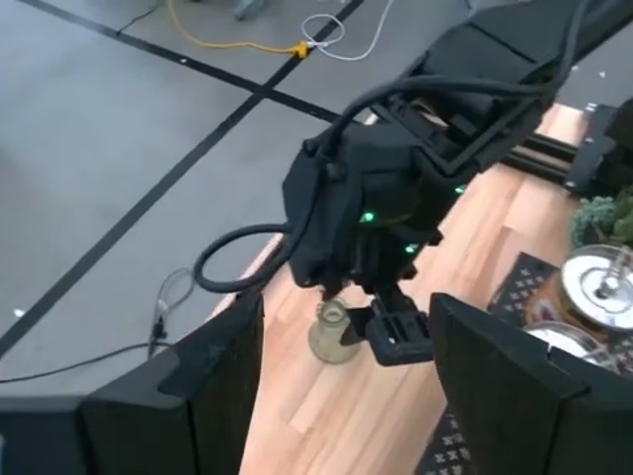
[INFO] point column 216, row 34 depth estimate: 254.5 cm
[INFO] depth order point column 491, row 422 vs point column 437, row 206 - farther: point column 437, row 206
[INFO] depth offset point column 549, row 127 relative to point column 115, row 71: -164.0 cm
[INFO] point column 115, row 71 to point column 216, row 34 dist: 62.6 cm
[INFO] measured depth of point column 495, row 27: 25.8 cm
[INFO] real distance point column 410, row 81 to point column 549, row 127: 61.0 cm
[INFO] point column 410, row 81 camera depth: 26.0 cm
